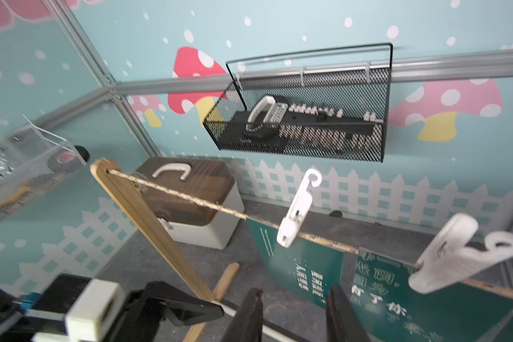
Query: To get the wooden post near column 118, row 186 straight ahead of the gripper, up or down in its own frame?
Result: down
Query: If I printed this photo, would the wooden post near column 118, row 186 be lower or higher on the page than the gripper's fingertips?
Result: higher
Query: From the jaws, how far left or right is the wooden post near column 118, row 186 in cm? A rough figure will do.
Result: left by 25
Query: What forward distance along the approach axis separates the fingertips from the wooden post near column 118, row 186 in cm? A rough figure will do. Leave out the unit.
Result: 22
